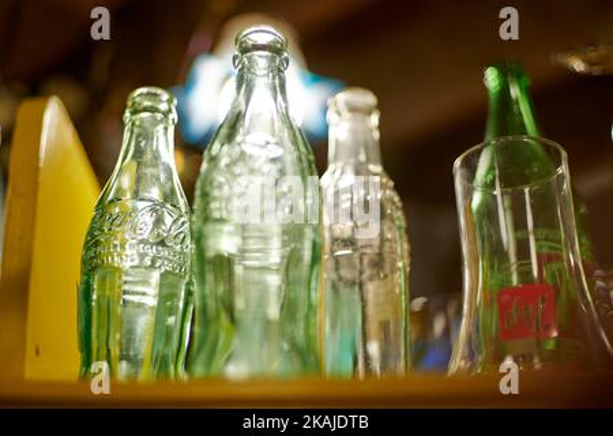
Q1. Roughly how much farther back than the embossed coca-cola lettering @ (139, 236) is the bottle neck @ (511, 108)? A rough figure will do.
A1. ~13 centimetres

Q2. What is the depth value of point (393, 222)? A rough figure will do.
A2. ~75 centimetres

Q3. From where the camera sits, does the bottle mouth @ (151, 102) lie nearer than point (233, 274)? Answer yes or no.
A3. no

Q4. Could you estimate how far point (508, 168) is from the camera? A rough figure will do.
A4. ~71 centimetres

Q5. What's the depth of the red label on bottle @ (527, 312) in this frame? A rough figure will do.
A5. ~66 centimetres

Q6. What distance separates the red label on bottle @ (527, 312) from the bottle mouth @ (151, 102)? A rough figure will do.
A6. ~26 centimetres

